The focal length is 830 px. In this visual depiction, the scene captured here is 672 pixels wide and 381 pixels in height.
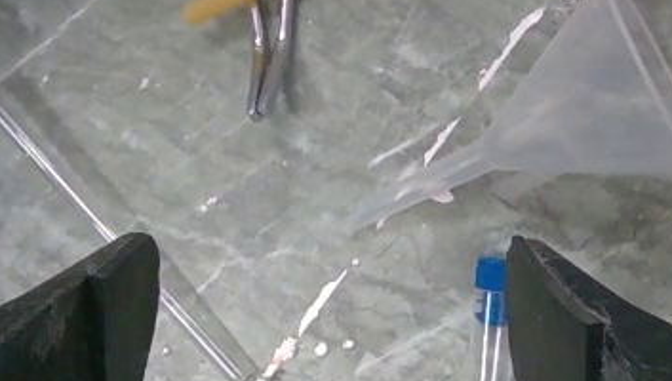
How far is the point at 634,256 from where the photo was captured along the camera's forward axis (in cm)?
23.6

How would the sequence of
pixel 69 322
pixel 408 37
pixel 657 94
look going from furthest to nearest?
pixel 408 37, pixel 657 94, pixel 69 322

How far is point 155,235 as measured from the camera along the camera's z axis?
0.27m

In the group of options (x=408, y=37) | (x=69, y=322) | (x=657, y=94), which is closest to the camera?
(x=69, y=322)

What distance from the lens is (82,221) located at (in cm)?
28.1

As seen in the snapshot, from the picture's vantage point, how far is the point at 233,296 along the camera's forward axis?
0.873ft

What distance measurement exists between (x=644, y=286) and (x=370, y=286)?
8.0cm

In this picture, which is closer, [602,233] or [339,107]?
[602,233]

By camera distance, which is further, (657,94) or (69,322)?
(657,94)

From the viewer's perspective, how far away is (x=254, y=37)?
265 millimetres

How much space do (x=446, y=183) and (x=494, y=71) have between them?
38 millimetres

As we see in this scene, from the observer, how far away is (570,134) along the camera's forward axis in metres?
0.23

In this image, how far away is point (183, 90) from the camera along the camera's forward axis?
0.900 ft

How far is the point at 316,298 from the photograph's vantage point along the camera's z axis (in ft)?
0.85

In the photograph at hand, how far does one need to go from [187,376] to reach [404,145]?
0.10 m

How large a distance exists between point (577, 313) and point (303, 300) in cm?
16.3

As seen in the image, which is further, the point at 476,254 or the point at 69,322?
the point at 476,254

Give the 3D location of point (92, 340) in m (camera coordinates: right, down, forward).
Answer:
(-0.035, 0.021, 0.121)

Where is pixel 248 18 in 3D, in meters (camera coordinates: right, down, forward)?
(-0.029, -0.057, 0.270)

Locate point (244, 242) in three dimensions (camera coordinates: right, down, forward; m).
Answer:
(-0.029, 0.016, 0.266)

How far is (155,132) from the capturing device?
27.6cm

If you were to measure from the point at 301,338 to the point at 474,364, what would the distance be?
0.177 feet
